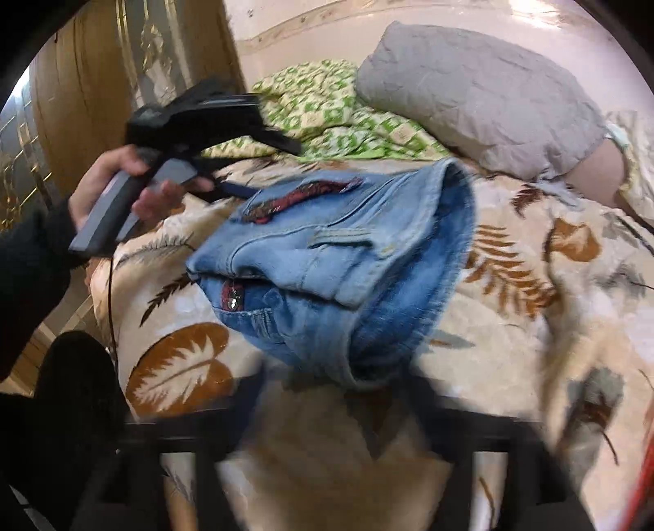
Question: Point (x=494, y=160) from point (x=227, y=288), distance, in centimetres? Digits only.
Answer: 43.8

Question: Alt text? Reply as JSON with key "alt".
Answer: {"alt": "Folded blue denim garment on a leaf-patterned bedspread, with a hand holding a gripper device at left"}

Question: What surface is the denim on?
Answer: A bed with a leaf-print cover

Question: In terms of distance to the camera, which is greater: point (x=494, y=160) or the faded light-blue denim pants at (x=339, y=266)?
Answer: point (x=494, y=160)

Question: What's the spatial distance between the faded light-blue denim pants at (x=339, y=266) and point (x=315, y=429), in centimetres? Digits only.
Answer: 10.0

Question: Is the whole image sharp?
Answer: No, parts are blurry

